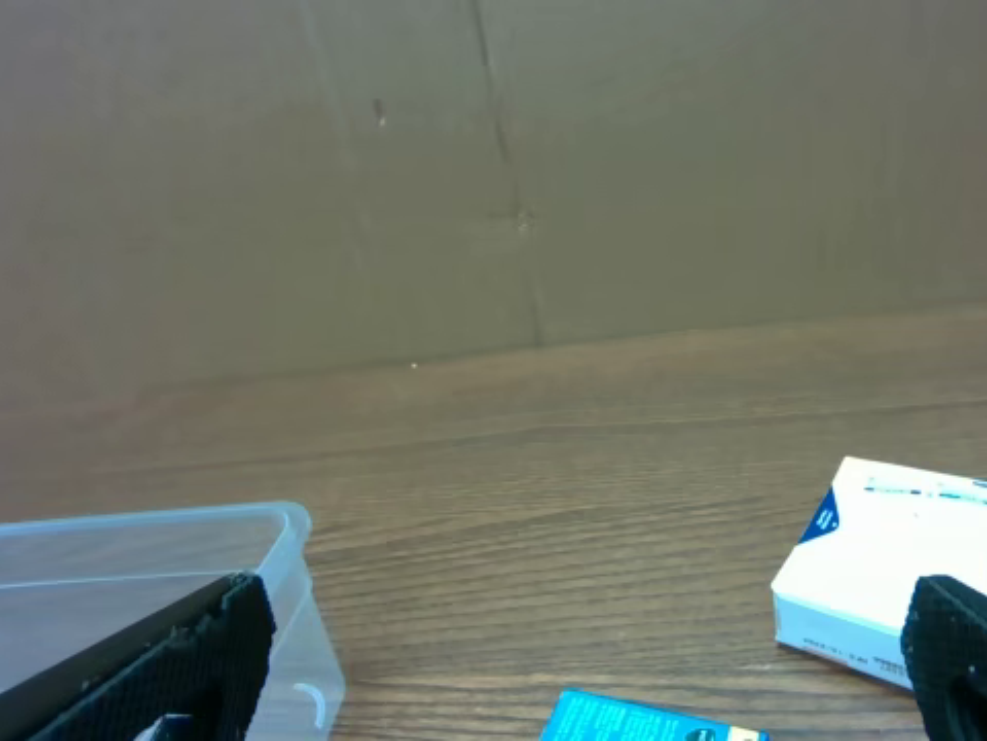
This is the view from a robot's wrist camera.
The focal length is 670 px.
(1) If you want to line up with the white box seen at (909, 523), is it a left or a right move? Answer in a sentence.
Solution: That's right.
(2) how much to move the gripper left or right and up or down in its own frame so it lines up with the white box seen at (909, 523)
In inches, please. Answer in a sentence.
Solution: Move the gripper 5.9 inches right and 4.7 inches down.
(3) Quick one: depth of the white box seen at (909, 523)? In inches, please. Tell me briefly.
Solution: Roughly 12.0 inches from the viewpoint.
